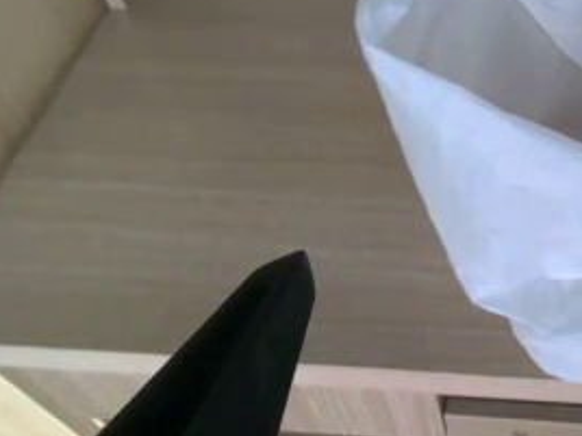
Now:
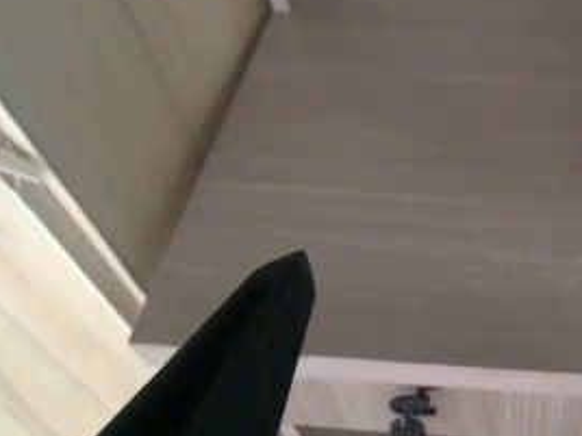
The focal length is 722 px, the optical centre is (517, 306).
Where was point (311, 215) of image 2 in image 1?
[109, 212]
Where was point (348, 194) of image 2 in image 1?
[150, 190]
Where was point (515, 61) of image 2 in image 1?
[343, 57]
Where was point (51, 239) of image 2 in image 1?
out of view
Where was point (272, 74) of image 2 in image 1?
[98, 72]
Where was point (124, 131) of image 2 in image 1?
out of view
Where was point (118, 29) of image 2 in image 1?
out of view
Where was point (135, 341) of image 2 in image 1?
out of view
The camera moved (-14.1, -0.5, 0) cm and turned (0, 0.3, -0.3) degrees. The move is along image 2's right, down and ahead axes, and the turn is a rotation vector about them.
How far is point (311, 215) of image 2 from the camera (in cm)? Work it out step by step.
Match in image 1: (109, 212)
Lens distortion: small
Corrected for the turn = (109, 212) rotated by (0, -0.3, 0.3) degrees = (104, 210)
Disparity in x = 104 - 311 = -207 px
Pixels from centre = 104 - 517 = -413 px
Depth = (focal length * move right - pixels from centre * move ahead) / disparity = (722 * (-14.1) - (-413) * 0) / (-207) = (-10180.2 - 0) / (-207) = -10180.2 / (-207) = 49.2 cm
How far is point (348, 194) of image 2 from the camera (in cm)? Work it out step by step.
Match in image 1: (150, 190)
Lens distortion: small
Corrected for the turn = (150, 190) rotated by (0, -0.3, 0.3) degrees = (146, 188)
Disparity in x = 146 - 348 = -202 px
Pixels from centre = 146 - 517 = -371 px
Depth = (focal length * move right - pixels from centre * move ahead) / disparity = (722 * (-14.1) - (-371) * 0) / (-202) = (-10180.2 - 0) / (-202) = -10180.2 / (-202) = 50.4 cm
